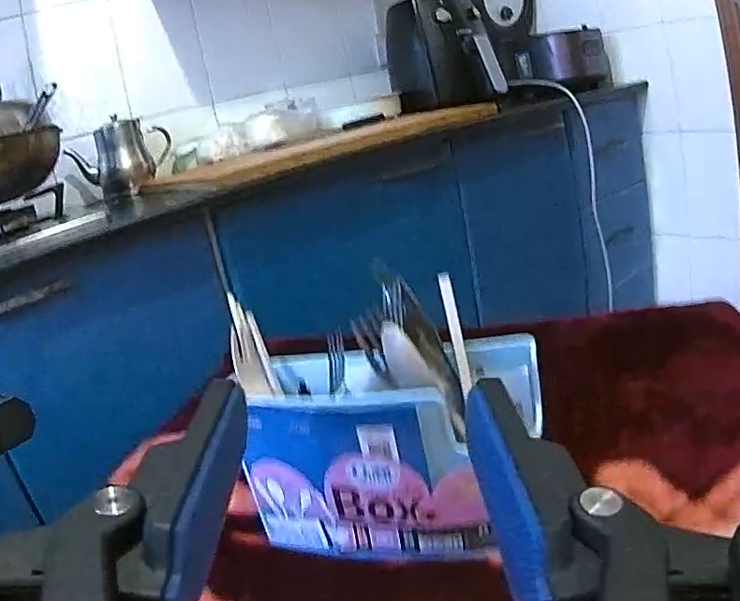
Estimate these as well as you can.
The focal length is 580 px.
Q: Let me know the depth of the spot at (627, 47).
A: 137.7 centimetres
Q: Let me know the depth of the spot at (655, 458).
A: 35.9 centimetres
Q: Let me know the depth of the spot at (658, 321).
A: 54.0 centimetres
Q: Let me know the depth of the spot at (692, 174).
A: 137.7 centimetres
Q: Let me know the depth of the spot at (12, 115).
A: 69.3 centimetres
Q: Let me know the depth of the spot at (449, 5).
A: 119.5 centimetres
